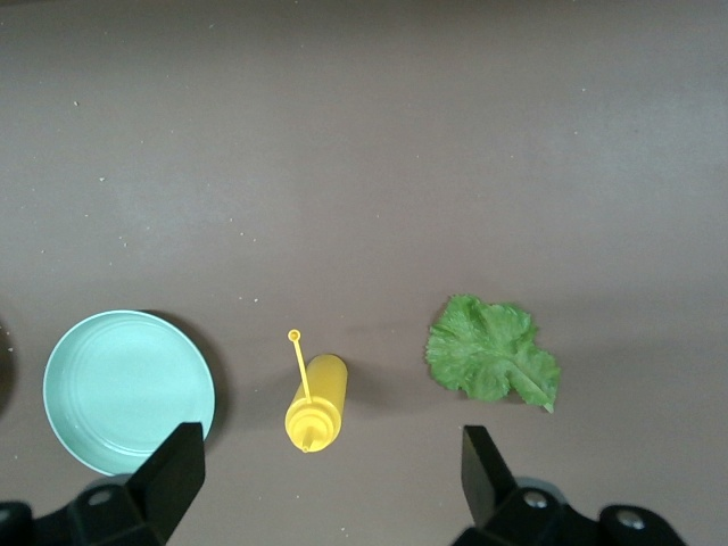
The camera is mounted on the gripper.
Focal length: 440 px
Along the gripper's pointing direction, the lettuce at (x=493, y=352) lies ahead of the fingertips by 31.8 centimeters.
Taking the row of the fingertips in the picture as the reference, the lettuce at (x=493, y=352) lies above it.
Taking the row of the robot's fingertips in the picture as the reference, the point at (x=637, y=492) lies below it.
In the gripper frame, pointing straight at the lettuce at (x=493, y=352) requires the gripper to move down.
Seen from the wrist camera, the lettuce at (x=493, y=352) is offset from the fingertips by 15.4 centimeters to the right.
